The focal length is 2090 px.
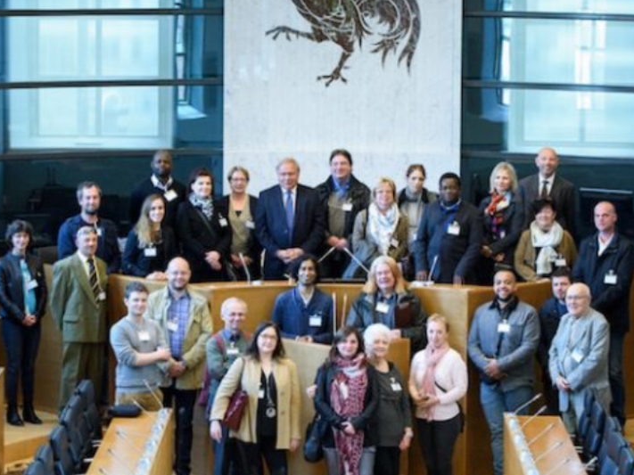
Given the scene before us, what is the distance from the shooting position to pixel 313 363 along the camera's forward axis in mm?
13401

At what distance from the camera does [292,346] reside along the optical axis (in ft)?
44.4

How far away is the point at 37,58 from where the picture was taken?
56.6 ft

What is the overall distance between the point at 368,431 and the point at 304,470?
72cm

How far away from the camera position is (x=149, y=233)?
47.8 feet

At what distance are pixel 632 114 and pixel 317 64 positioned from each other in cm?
269

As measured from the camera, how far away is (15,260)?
14.8 m

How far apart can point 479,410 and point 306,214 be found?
6.05ft

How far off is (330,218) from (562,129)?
3364mm

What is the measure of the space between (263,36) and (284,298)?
4.33 metres

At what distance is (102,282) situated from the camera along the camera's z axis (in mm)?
14650

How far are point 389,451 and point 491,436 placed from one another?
121 cm

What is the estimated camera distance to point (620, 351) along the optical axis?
14.5 meters

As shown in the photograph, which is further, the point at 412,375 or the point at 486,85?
the point at 486,85

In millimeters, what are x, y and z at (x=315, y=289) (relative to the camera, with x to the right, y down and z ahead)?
(-12, 345, 13939)

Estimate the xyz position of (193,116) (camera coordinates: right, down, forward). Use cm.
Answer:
(-104, -103, 1772)

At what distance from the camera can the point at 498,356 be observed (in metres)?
13.9

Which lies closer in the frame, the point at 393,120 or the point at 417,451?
the point at 417,451

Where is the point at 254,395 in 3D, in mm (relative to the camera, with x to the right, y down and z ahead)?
(-389, 985, 13044)

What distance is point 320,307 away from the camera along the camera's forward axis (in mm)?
13884

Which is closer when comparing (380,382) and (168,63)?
(380,382)
